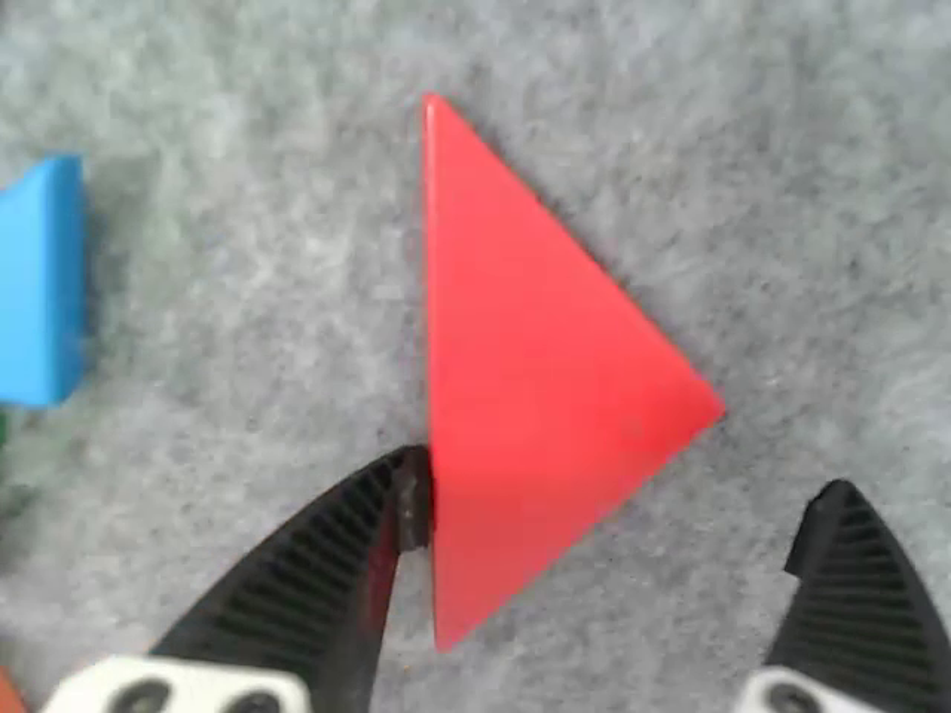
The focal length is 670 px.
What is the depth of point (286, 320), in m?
0.102
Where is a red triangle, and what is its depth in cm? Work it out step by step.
Pixel: (562, 400)
Endpoints: (429, 373), (689, 367)
Apparent span = sqrt((689 - 429)^2 + (373 - 367)^2) = 260 px
True span ≈ 4.2 cm
Depth = focal length * true span / apparent span = 670 * 4.2 / 260 = 10.8 cm
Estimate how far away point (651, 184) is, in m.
0.102
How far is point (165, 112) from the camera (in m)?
0.089
